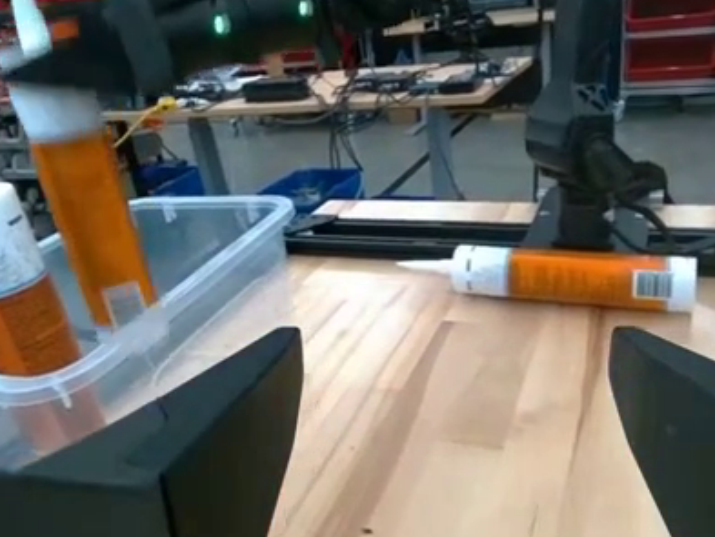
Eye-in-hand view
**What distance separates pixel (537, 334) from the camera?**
0.507 meters

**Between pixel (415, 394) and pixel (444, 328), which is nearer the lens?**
pixel (415, 394)

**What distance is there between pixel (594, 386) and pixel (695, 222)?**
0.316 meters

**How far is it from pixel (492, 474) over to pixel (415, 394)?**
0.101 meters

